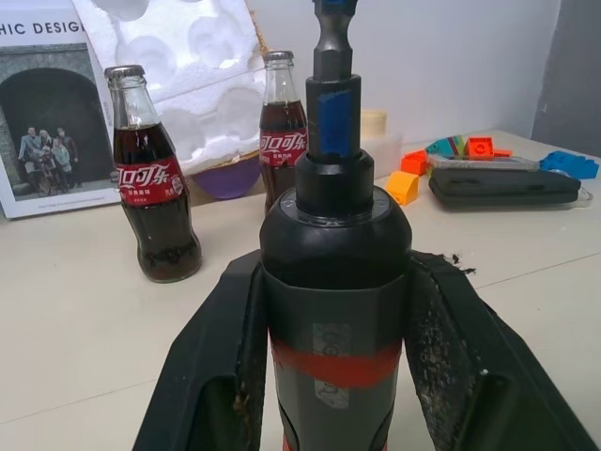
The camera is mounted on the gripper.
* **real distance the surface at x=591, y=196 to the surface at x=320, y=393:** 48 cm.
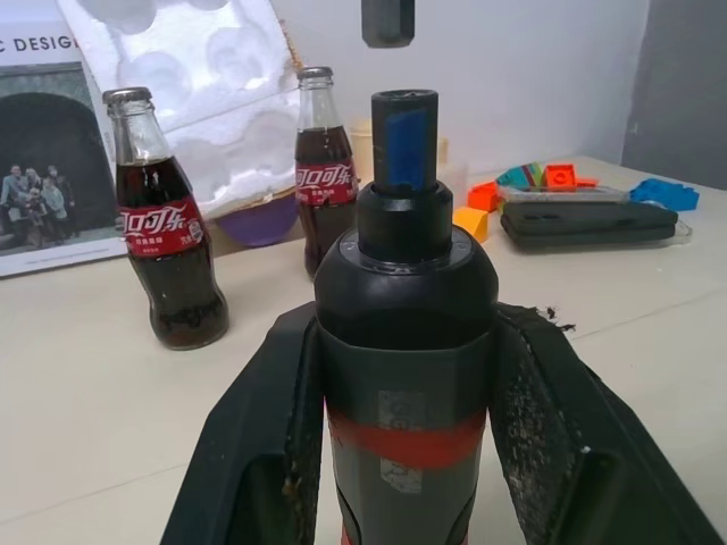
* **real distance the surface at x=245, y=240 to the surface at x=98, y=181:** 17 cm.
